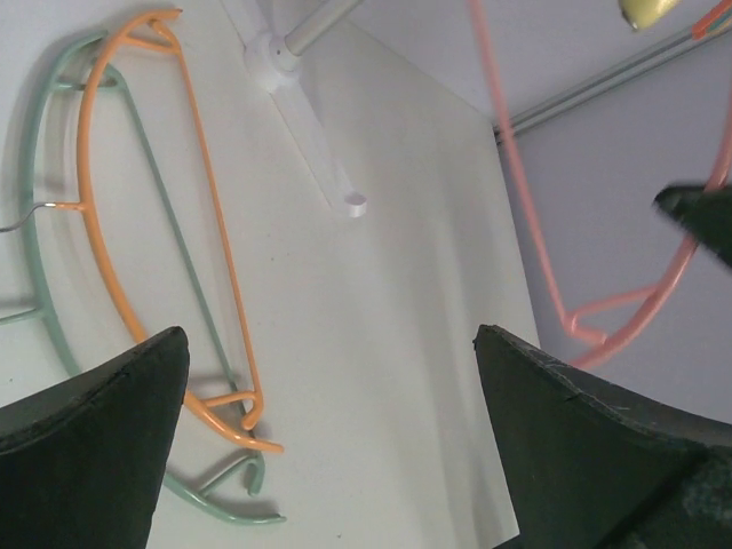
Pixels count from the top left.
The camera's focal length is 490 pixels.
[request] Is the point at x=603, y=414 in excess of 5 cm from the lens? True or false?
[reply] true
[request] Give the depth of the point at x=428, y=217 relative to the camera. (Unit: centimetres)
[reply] 69.5
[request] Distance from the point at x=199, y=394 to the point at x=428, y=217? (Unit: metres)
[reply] 0.425
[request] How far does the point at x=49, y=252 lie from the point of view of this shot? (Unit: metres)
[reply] 0.316
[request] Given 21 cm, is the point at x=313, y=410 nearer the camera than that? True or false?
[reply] false
